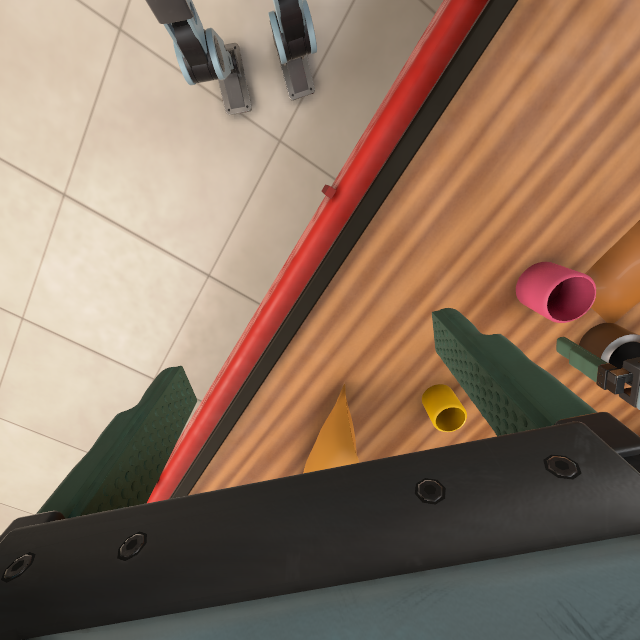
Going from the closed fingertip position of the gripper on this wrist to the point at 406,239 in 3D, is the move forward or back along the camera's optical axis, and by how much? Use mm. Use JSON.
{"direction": "forward", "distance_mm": 384}

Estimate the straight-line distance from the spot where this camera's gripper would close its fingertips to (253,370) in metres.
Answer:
0.471

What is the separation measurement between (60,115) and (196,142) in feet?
1.540

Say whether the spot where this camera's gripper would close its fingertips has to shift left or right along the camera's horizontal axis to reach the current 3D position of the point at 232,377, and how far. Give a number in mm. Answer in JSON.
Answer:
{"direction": "left", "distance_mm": 171}

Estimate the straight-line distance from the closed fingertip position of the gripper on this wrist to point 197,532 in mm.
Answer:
98

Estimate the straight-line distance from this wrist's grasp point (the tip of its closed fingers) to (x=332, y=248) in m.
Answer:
0.394

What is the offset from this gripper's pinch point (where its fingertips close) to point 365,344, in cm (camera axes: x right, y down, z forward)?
(8.6, 2.7, 45.4)

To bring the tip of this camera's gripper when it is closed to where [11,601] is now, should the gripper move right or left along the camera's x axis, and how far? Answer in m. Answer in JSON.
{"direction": "left", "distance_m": 0.043}

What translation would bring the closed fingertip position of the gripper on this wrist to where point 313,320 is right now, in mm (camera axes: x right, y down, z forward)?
(-6, -16, 433)

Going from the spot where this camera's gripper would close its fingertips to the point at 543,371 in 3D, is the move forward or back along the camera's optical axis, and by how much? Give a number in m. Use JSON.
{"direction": "back", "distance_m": 0.058}

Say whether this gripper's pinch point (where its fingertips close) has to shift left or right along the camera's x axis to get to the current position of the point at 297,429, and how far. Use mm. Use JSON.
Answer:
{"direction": "left", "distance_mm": 40}

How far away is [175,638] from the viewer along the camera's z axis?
43mm

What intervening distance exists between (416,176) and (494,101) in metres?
0.136

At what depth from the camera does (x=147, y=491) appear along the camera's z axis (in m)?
0.109

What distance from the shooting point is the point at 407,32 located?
1.135m

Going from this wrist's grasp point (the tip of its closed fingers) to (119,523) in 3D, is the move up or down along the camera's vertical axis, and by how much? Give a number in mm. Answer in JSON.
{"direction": "down", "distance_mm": 20}

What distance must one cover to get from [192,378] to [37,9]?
4.629ft

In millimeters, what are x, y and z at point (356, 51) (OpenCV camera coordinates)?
(124, -911, 1151)

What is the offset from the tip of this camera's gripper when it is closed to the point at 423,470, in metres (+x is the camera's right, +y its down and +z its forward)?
(0.022, 0.009, -0.094)

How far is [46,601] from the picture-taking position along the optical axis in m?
0.052
